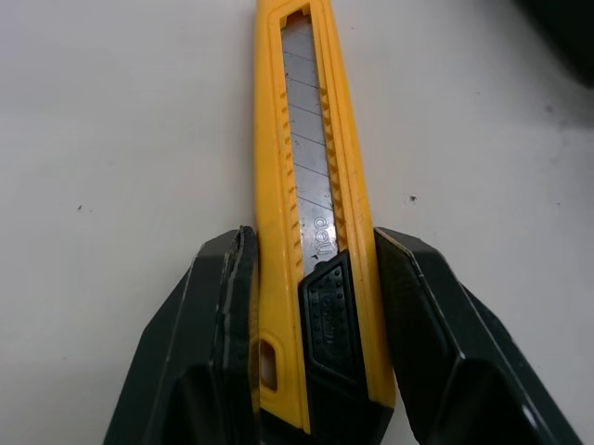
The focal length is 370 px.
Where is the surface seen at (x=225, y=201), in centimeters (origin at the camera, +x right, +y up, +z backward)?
(-2.1, 0.6, -10.7)

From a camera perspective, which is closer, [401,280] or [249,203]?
[401,280]

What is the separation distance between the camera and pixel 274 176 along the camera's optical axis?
10.1 cm

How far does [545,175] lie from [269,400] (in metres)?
0.10

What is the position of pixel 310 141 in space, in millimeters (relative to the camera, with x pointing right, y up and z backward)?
(4, 23, -106)

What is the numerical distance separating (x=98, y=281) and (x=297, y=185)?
6.3 centimetres

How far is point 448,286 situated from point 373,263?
0.079 ft

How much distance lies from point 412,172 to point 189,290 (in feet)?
0.24

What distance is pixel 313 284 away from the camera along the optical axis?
0.284ft

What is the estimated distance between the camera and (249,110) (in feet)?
0.39

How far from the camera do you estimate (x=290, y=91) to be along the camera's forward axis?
11.3 centimetres

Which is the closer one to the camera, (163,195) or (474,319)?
(474,319)

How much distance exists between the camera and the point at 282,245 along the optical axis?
0.09m

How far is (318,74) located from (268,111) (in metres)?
0.02

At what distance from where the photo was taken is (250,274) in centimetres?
7.2

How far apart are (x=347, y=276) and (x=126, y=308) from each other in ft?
0.20

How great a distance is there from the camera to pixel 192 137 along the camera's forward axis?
0.12 meters

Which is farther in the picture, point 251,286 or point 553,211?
point 553,211

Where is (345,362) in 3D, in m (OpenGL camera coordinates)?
(0.010, -0.030, -0.078)

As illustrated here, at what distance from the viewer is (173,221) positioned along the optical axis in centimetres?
10.8

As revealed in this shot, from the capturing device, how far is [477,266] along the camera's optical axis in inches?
3.87
